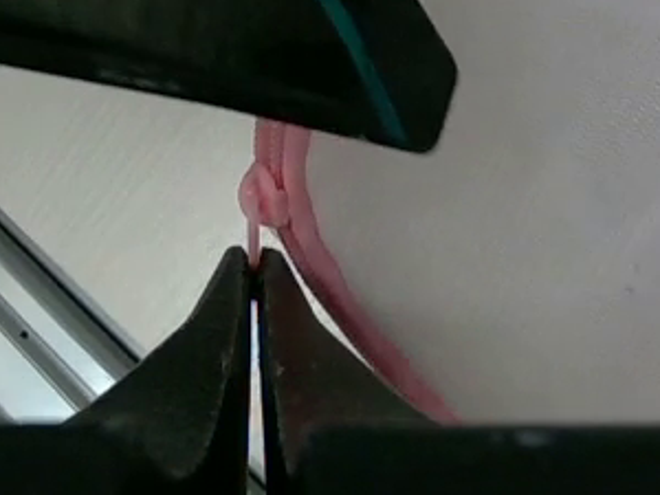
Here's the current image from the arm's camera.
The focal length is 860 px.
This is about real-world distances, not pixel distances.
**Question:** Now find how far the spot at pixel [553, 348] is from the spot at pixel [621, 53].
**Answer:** approximately 9.1 cm

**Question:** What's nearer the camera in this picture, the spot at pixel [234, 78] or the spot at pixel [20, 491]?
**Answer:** the spot at pixel [20, 491]

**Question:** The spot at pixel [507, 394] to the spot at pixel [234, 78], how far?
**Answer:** approximately 17.5 cm

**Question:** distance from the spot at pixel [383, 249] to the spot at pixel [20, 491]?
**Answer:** approximately 24.4 cm

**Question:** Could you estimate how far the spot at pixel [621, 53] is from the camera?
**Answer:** approximately 26.4 cm

